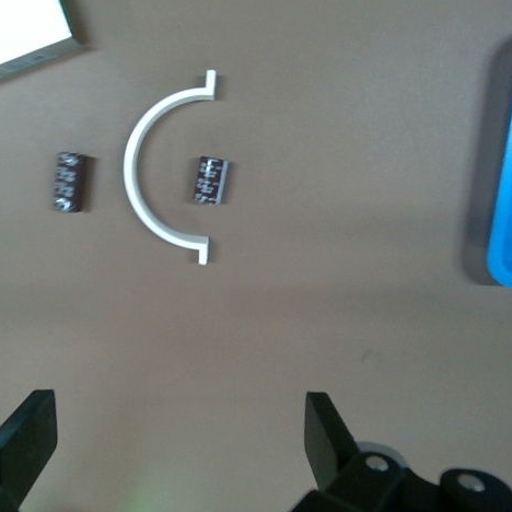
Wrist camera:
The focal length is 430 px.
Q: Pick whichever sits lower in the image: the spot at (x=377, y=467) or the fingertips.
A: In the image, the spot at (x=377, y=467) appears lower than the fingertips.
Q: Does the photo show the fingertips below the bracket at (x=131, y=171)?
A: Yes.
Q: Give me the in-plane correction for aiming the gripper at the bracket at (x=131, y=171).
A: You'd go 69 mm left and 124 mm up.
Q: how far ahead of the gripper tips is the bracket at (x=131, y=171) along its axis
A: It's 292 mm.
